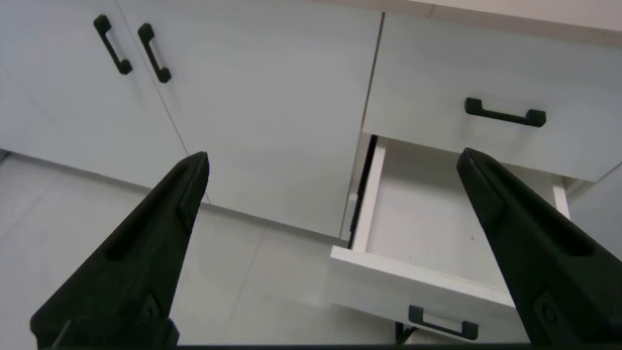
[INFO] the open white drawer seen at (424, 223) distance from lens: 64.5 centimetres
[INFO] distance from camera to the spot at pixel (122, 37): 52.7 centimetres
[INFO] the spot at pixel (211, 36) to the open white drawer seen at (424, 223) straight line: 50.1 centimetres
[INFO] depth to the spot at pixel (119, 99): 66.3 centimetres
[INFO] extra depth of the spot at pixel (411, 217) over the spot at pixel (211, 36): 17.7 centimetres
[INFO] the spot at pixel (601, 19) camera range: 32.6 centimetres
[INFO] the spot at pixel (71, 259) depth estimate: 95.6 centimetres
